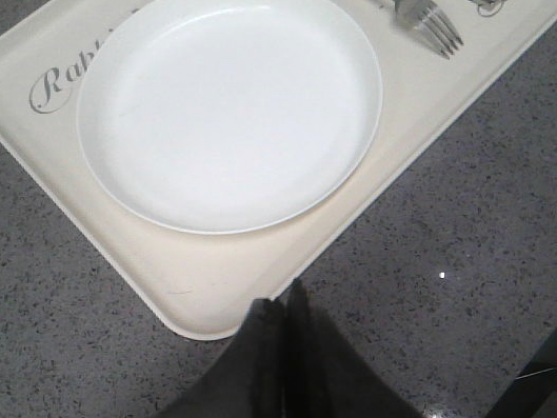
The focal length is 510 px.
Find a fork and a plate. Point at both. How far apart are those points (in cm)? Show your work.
Fork: at (417, 11), depth ≈ 33.0 cm
Plate: at (230, 104), depth ≈ 33.0 cm
Gap across the image ≈ 13.3 cm
Depth gap = 33.0 - 33.0 = 0.0 cm
Total distance = √(gap across the image² + depth gap²) = √(13.3² + 0.0²) = 13.3 cm
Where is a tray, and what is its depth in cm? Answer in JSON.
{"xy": [199, 281], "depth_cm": 28.6}
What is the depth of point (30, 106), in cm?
34.6
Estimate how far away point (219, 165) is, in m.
0.312
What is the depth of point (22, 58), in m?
0.363
